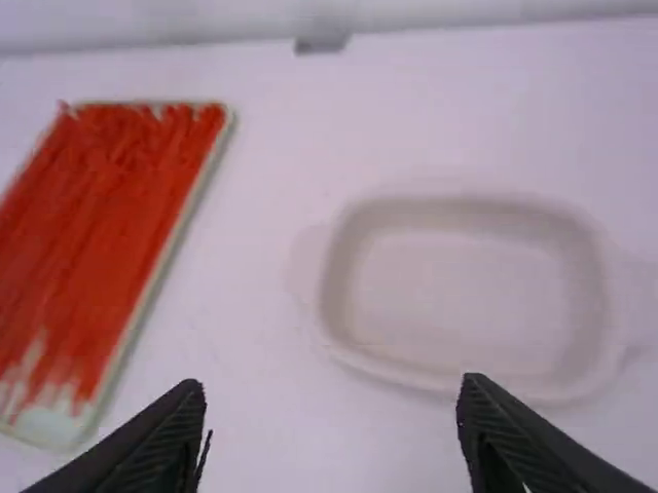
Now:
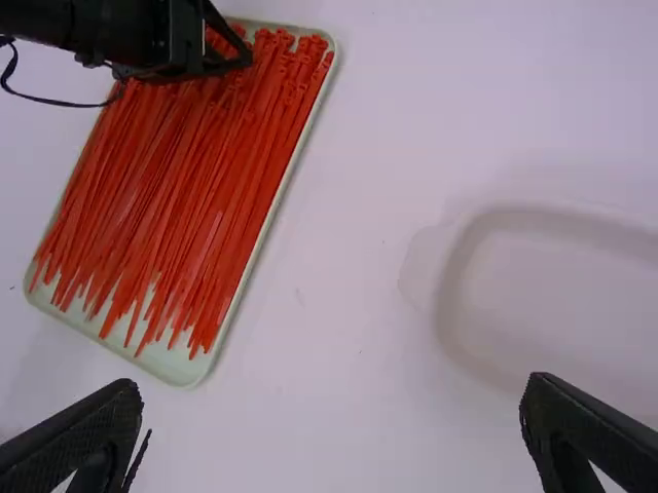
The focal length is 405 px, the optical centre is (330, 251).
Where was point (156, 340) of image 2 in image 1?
[35, 402]
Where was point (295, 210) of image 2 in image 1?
[194, 246]
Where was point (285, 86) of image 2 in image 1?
[185, 143]
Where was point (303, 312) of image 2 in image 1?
[201, 341]
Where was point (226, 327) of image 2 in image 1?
[117, 371]
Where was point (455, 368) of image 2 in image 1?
[358, 367]
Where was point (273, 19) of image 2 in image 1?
[174, 97]
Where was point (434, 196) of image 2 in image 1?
[322, 213]
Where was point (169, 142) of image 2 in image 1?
[72, 204]
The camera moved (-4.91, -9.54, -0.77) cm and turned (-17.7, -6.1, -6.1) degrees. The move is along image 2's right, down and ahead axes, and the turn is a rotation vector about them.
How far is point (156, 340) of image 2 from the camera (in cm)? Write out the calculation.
In image 1: (35, 402)
Lens distortion: small
Without the rotation = (35, 402) rotated by (17.7, 6.1, 6.1) degrees = (103, 239)
Parallax in y = 239 - 340 = -101 px
Pixels from centre = 239 - 251 = -12 px
Depth = (focal length · move down - pixels from centre · move ahead) / parallax = (405 · (-9.54) - (-12) · (-0.77)) / (-101) = (-3863.7 - 9.24) / (-101) = -3872.94 / (-101) = 38.3 cm
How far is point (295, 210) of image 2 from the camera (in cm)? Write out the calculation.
In image 1: (194, 246)
Lens distortion: small
Without the rotation = (194, 246) rotated by (17.7, 6.1, 6.1) degrees = (242, 106)
Parallax in y = 106 - 210 = -104 px
Pixels from centre = 106 - 251 = -145 px
Depth = (focal length · move down - pixels from centre · move ahead) / parallax = (405 · (-9.54) - (-145) · (-0.77)) / (-104) = (-3863.7 - 111.65) / (-104) = -3975.35 / (-104) = 38.2 cm
